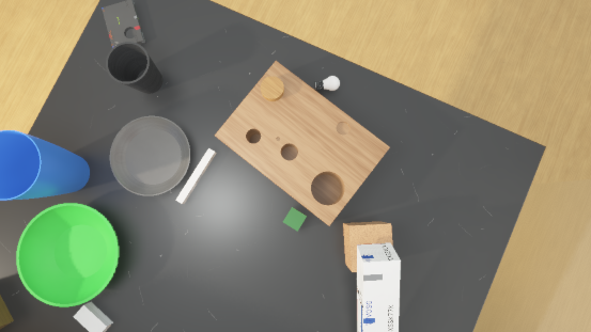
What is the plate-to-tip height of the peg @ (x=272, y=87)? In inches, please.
about 0.5in
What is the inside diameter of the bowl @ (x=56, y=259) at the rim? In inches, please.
about 5.8in
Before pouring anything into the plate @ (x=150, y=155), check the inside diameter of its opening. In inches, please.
about 5.0in
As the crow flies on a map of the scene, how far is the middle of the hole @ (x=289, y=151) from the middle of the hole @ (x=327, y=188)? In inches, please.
about 3.1in
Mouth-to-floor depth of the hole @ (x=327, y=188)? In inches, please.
about 2.2in
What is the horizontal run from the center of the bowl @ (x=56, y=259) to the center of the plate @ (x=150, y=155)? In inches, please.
about 7.5in
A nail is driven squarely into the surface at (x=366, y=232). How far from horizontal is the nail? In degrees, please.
about 90 degrees
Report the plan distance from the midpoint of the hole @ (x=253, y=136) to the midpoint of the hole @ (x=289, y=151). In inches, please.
about 2.3in
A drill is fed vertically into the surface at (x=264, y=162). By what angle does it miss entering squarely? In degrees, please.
about 0 degrees
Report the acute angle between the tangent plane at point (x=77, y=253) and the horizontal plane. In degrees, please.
about 0 degrees
